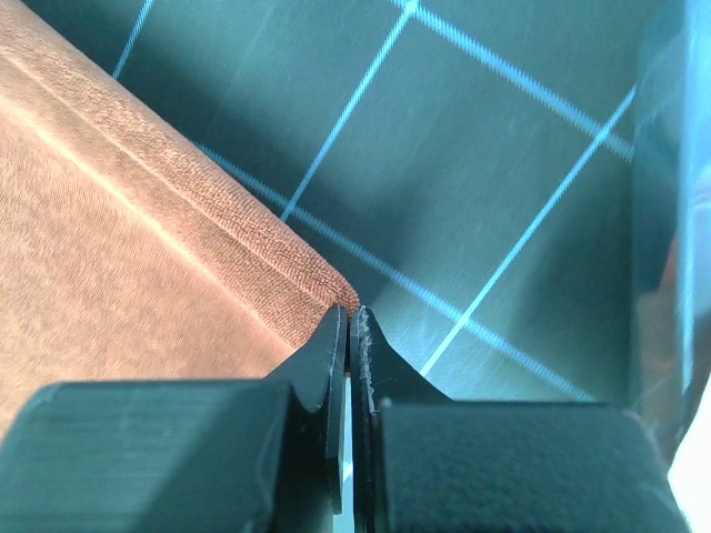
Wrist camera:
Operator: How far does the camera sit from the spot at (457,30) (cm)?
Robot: 19.4
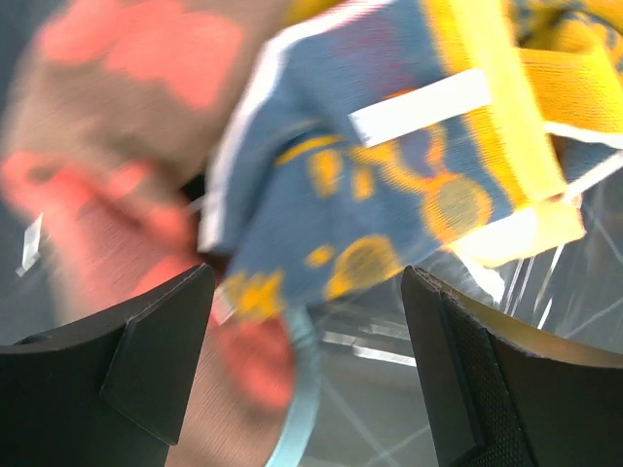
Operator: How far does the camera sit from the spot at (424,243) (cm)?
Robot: 16.2
